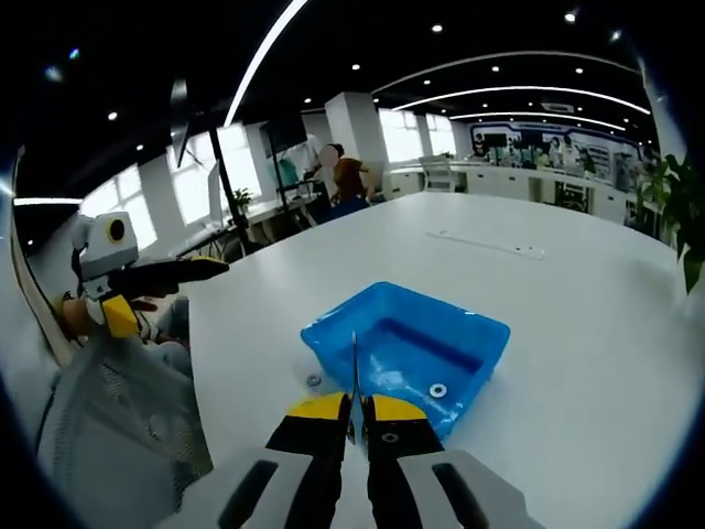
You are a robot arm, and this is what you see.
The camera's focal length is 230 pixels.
**Question:** Distance from camera: which is greater, the spot at <381, 165> or the spot at <530, 234>?
**Answer:** spot at <381, 165>

**Question:** Of the two, the spot at <272, 157> and the spot at <273, 225>, which is closest to the camera?
**Answer:** spot at <272, 157>

**Question:** What's the depth of the spot at <179, 358> in this frame? Report lengths in m. Just the number.
**Answer:** 0.55

**Question:** what's the real distance the spot at <530, 234> to the spot at <394, 83>
Report lengths in m. Just the number.
**Answer:** 4.24

